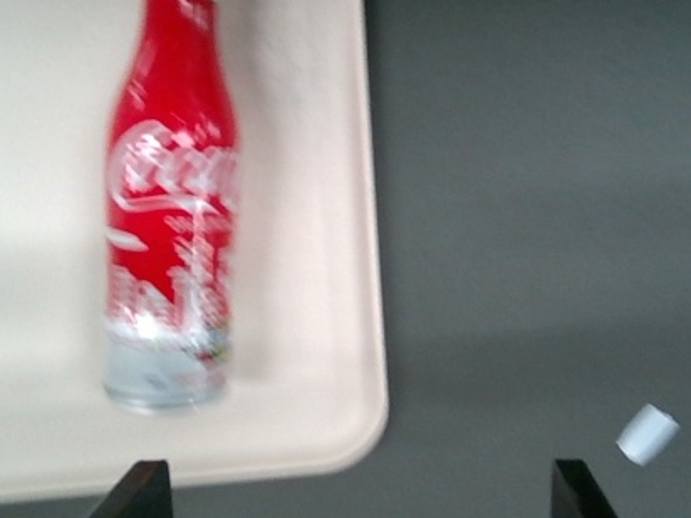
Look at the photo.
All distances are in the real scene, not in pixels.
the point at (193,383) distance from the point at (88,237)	3 inches.
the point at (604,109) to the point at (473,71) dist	3 inches.
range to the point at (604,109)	12 inches.
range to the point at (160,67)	10 inches.
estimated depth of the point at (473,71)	12 inches.
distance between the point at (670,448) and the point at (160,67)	12 inches.
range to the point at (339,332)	12 inches.
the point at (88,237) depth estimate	12 inches.
